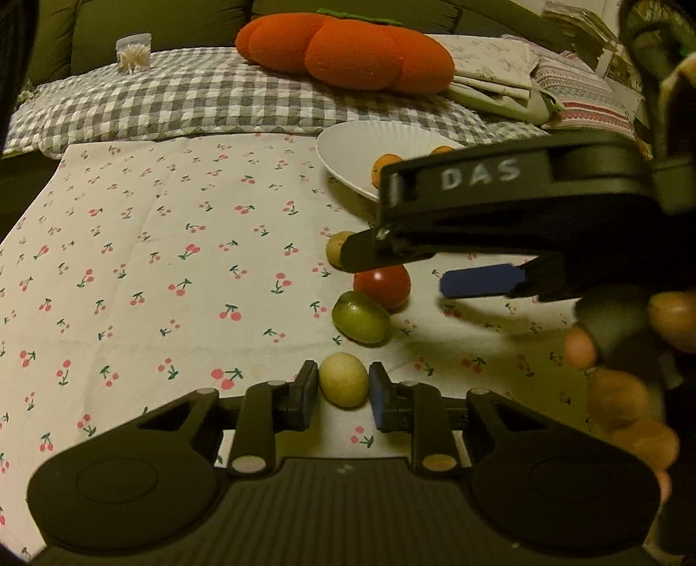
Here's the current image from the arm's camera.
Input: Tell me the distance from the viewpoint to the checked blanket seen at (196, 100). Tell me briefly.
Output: Maybe 13.0 inches.
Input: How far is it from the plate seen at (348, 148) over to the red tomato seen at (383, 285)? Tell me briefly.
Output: Somewhere around 7.5 inches.
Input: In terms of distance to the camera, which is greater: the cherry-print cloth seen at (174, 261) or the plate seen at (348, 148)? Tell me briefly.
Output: The plate is deeper.
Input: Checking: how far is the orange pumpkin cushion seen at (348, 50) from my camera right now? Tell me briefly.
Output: Roughly 12.9 inches from the viewpoint.
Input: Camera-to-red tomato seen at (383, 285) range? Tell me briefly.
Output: That's 7.8 inches.
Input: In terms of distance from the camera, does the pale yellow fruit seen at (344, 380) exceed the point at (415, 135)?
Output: No.
